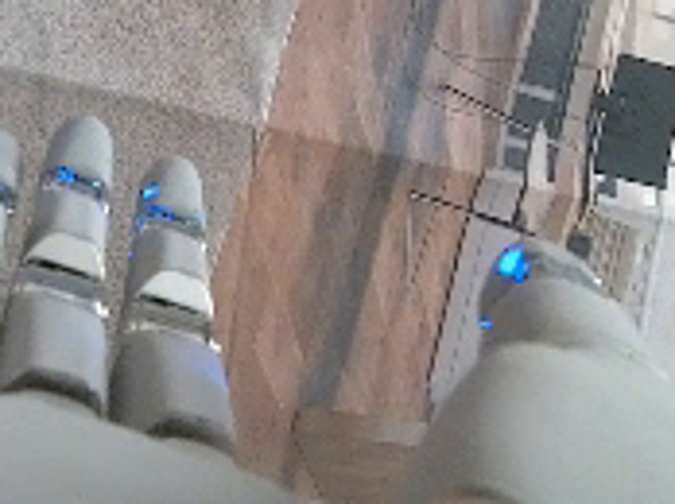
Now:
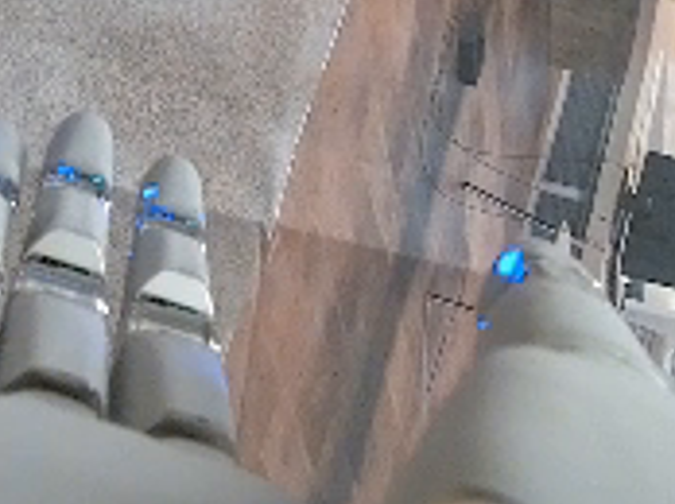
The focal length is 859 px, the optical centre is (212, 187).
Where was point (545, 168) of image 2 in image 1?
[521, 71]
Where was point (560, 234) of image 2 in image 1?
[536, 134]
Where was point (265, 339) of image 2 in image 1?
[256, 234]
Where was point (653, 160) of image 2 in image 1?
[626, 62]
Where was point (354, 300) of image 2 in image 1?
[341, 197]
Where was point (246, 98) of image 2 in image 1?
[234, 5]
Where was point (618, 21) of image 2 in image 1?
out of view
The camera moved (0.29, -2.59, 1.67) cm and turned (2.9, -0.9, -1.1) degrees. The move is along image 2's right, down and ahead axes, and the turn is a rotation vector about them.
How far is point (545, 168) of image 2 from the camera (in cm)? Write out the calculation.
In image 1: (521, 71)
Lens distortion: small, but non-square pixels can throw off triangulation
Depth ≈ 52.4 cm
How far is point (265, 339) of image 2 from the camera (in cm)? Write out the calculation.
In image 1: (256, 234)
Lens distortion: small, but non-square pixels can throw off triangulation
Depth ≈ 48.1 cm
